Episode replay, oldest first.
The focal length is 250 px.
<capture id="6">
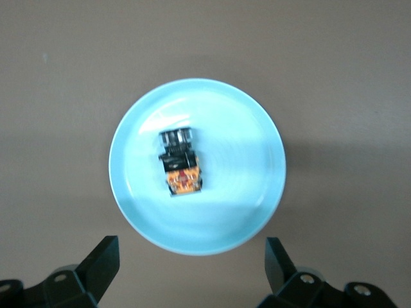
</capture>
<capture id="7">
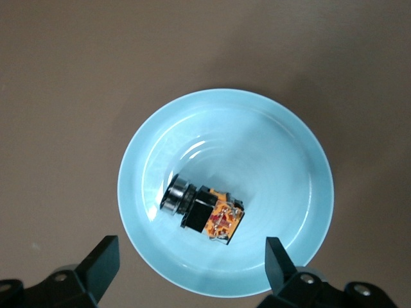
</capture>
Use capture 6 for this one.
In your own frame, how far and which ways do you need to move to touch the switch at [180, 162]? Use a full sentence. The switch at [180, 162] is 1.7 centimetres left, 4.9 centimetres up and 8.9 centimetres forward.
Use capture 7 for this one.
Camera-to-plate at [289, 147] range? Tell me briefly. Roughly 21.3 centimetres from the viewpoint.
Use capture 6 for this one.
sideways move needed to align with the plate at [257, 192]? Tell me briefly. Just about 6.5 centimetres right.
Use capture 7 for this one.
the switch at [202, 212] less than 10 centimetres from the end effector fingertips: Yes
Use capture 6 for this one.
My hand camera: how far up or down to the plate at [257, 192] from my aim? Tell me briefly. Move 1.3 centimetres up.
